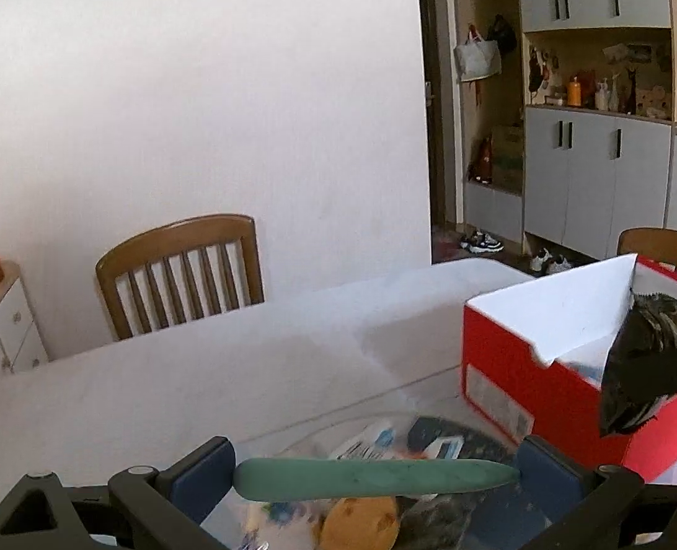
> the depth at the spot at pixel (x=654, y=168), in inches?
The spot at pixel (x=654, y=168) sits about 70.3in away.
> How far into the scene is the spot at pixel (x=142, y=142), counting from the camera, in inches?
It's 45.6in away.
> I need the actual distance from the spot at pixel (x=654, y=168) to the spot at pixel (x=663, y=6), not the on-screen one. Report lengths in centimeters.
Roughly 82.1cm in a straight line.
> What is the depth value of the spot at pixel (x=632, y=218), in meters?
Looks like 1.973m.
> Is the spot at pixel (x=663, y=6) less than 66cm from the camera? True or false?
false
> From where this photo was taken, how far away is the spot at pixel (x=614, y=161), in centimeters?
About 201.0cm.
